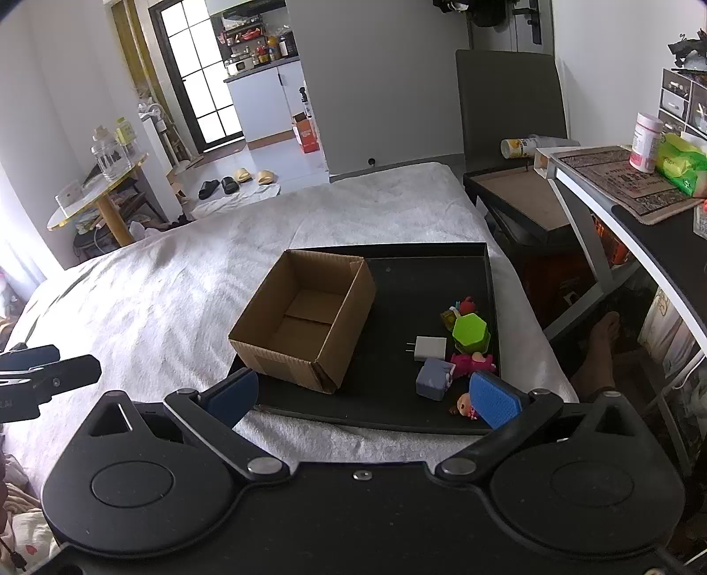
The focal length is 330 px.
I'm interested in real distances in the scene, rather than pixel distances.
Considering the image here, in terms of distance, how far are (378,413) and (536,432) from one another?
1.212ft

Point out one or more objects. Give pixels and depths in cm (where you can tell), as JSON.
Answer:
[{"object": "grey-purple block", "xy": [433, 380], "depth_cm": 39.8}, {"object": "pink toy", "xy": [472, 363]}, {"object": "white blanket", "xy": [176, 283], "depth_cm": 72.8}, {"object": "dark framed board", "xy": [521, 198], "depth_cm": 72.6}, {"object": "green hexagonal block", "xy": [470, 332], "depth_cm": 42.4}, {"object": "desk", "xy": [669, 245]}]

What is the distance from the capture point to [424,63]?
4.441 ft

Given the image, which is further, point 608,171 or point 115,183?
point 115,183

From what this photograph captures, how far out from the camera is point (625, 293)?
2.058ft

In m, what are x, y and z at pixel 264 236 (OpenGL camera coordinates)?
(-0.244, 0.139, -0.783)

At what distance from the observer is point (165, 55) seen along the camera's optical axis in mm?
2157

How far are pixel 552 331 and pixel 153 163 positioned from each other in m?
2.21

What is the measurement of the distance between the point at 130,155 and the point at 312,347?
3.536 ft

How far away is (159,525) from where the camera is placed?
0.04m

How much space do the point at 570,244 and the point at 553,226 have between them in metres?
0.07

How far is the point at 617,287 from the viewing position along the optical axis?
2.062ft

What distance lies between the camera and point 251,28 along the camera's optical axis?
2.13m

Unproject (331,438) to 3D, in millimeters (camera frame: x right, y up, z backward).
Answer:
(-41, -190, -403)

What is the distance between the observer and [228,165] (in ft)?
8.21

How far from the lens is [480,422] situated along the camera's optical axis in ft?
1.24

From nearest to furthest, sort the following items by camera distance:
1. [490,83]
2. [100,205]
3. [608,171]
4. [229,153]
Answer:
[608,171], [490,83], [100,205], [229,153]

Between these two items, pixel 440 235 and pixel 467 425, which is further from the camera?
pixel 440 235
